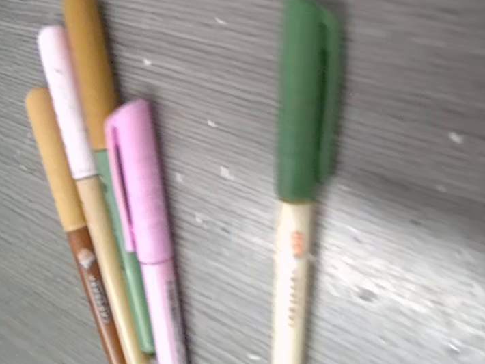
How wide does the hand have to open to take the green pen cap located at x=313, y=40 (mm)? 18 mm or so.
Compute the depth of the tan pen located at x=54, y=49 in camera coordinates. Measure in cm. Depth: 18.3 cm.
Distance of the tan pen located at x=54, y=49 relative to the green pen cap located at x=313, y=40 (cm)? Roughly 11.2 cm in a straight line.
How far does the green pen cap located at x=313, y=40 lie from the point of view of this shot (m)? Estimated at 0.135 m.
